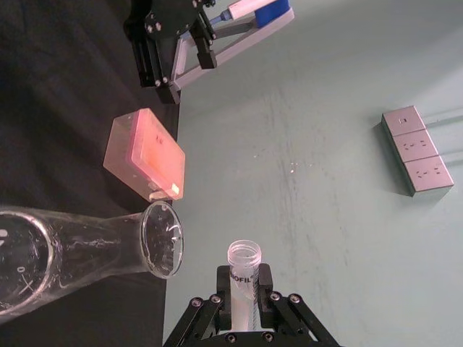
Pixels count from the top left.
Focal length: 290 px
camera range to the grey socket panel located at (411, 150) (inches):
29.3
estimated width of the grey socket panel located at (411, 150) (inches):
3.7
